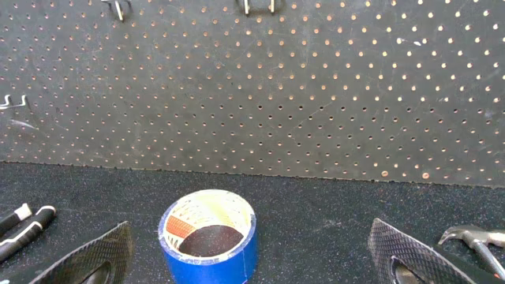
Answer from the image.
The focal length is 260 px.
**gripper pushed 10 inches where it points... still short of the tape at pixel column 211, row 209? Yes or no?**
no

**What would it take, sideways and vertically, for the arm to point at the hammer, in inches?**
Roughly 8.7 inches right and 5.1 inches down.

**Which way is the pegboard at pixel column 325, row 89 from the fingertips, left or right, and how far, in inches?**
Estimate: 3.3 inches right.

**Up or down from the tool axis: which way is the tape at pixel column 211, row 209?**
You'd move down.

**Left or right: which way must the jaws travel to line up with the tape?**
Left.

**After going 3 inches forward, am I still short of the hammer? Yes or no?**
yes

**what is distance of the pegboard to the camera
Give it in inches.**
It's 12.1 inches away.

